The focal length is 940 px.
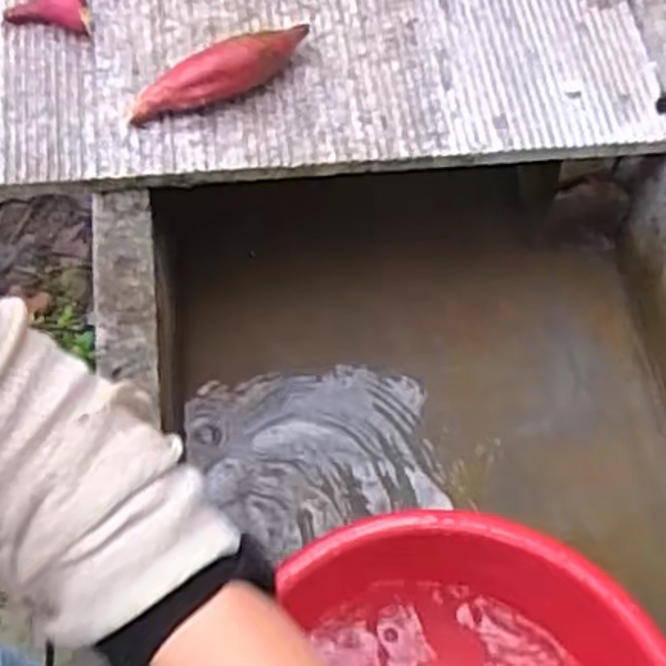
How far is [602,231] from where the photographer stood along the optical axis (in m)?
0.985

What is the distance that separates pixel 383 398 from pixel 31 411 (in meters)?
0.569

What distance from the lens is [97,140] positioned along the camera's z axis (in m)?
0.728

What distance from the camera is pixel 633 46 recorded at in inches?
32.53

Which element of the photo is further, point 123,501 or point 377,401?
point 377,401

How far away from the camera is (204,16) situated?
80.4cm

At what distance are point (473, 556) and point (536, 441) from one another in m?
0.181

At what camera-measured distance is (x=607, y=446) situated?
0.883 meters

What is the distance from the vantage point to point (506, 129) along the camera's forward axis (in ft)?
2.570

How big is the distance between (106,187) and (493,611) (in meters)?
0.466

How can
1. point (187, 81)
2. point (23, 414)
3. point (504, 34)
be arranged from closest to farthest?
1. point (23, 414)
2. point (187, 81)
3. point (504, 34)

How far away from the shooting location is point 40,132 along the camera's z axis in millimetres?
726

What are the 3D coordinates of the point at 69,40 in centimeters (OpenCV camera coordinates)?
(-22.1, -24.5, 77.3)

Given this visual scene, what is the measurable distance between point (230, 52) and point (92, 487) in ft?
1.535

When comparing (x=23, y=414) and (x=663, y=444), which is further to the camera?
(x=663, y=444)

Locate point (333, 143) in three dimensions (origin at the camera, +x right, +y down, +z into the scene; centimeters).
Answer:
(-0.1, -15.1, 75.7)

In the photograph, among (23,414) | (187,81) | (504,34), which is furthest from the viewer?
(504,34)

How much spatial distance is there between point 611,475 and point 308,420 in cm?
27.5

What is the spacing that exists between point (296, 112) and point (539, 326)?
32.5 centimetres

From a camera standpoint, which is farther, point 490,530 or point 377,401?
point 377,401

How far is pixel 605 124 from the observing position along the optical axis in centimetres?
80.0

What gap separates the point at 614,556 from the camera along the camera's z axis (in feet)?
2.752

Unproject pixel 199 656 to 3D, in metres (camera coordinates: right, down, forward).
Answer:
(-0.050, 0.121, 0.344)
